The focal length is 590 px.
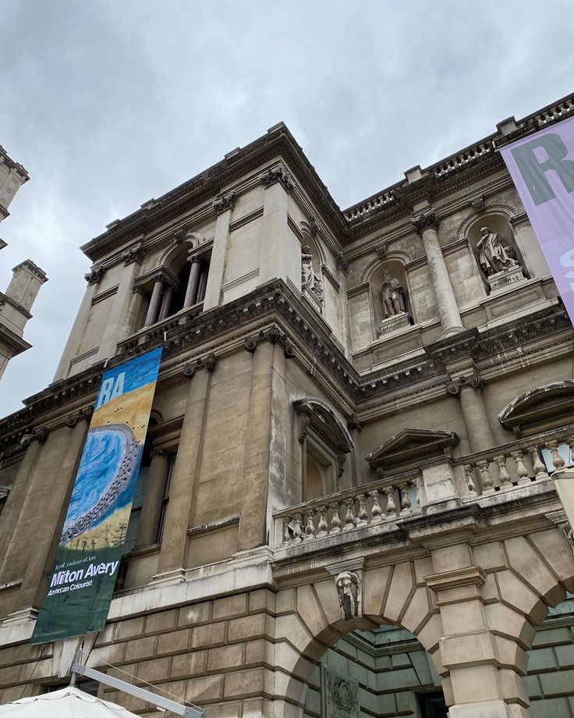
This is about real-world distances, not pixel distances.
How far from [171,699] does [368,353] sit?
474 inches

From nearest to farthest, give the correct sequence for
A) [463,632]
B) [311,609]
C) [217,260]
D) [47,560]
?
[463,632]
[311,609]
[47,560]
[217,260]

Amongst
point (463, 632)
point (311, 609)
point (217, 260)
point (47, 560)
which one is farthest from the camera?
point (217, 260)

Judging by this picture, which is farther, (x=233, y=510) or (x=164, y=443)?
(x=164, y=443)

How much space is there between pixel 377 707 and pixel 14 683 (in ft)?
26.3

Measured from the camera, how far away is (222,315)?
1591 cm

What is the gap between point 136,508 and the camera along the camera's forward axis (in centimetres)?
1537

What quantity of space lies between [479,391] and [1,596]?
13309 mm

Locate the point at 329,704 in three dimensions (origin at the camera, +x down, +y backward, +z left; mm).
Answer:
(6698, -11398, -825)

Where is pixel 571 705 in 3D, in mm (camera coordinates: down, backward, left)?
(7019, -11891, -5755)

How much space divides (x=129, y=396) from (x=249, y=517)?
17.6 feet

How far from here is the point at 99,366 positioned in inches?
707

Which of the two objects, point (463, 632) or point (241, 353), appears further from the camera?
point (241, 353)

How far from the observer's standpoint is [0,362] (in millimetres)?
23969

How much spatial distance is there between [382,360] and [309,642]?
10.4 metres

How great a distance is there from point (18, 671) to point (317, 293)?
12913 millimetres

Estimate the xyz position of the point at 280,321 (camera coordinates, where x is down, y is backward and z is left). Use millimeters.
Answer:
(-977, -15172, 171)

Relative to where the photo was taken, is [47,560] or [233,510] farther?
[47,560]

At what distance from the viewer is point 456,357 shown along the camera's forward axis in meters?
16.6

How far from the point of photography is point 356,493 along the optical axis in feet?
37.3

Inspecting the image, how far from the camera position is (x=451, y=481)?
1024 cm

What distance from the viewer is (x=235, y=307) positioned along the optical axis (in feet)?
51.7

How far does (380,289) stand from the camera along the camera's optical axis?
2181 cm
